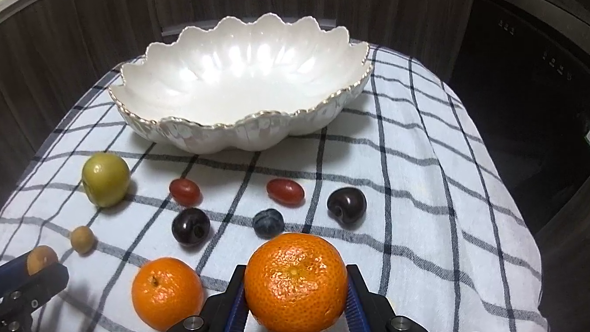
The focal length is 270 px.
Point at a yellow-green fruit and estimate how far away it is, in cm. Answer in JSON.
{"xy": [105, 172], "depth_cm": 18.1}
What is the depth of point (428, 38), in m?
0.669
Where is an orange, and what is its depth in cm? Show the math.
Location: (296, 277)
Edges: (244, 281), (346, 289)
Apparent size = √((346 - 244)² + (289 - 281)²) = 102 px
Real size ≈ 3.9 cm
Distance = focal length · real size / apparent size = 270 · 3.9 / 102 = 10.3 cm
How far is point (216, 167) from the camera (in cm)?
23.5
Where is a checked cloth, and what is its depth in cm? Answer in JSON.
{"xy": [442, 241], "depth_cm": 17.8}
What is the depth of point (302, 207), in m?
0.208
